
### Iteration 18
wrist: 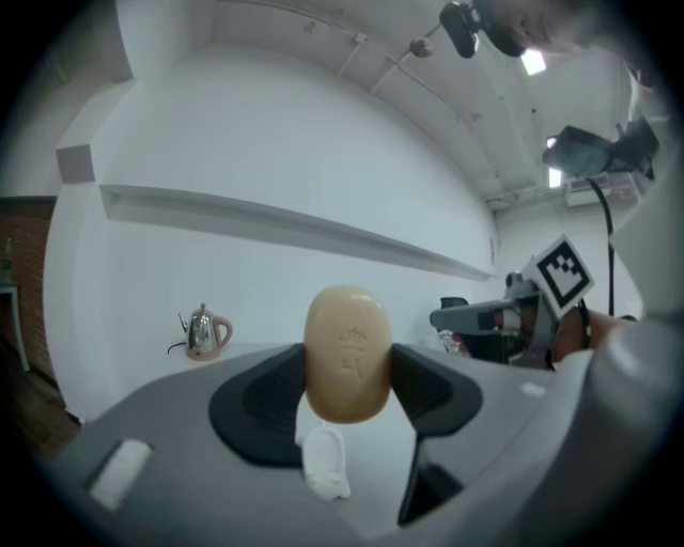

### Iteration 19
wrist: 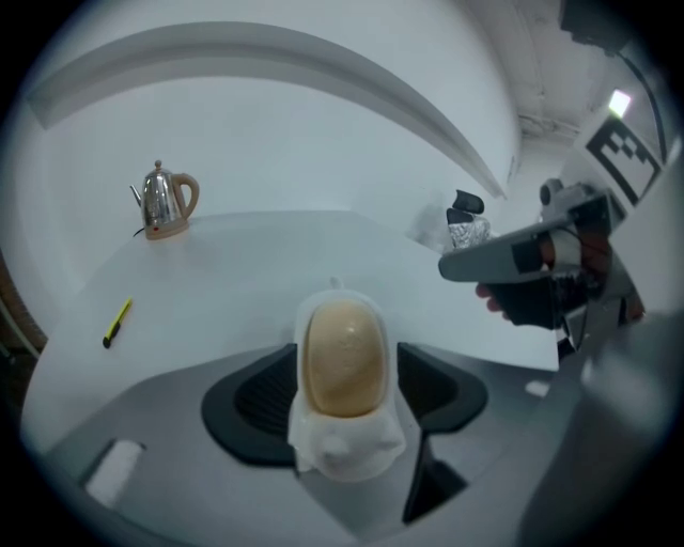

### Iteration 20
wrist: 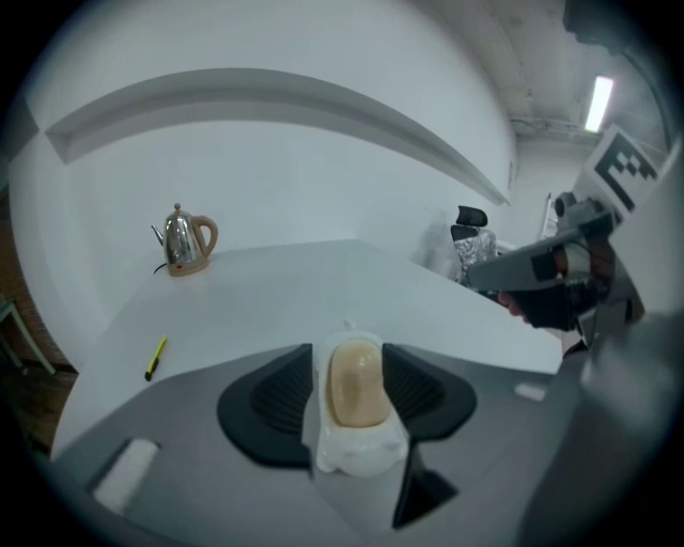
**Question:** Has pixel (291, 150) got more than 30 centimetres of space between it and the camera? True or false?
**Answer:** true

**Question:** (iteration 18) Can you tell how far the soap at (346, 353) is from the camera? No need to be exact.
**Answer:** The camera sees the soap at (346, 353) at a depth of 8 centimetres.

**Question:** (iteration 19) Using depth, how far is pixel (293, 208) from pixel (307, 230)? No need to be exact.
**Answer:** The actual distance between pixel (293, 208) and pixel (307, 230) is close to 31 centimetres.

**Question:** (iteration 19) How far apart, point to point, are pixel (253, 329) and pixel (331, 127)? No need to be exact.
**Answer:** Between pixel (253, 329) and pixel (331, 127), the distance is 81 centimetres.

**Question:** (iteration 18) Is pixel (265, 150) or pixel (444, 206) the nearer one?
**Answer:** Looking at pixel (265, 150) and pixel (444, 206), what sits nearer the lens is pixel (265, 150).

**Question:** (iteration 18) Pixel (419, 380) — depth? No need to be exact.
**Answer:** The estimated depth of pixel (419, 380) from the camera is 6 centimetres.

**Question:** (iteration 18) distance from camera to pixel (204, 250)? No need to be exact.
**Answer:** Along the camera's viewing axis, pixel (204, 250) is 64 centimetres out.

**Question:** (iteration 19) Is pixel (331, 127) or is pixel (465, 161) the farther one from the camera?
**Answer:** Of the pair pixel (331, 127) and pixel (465, 161), the one farther out is pixel (465, 161).

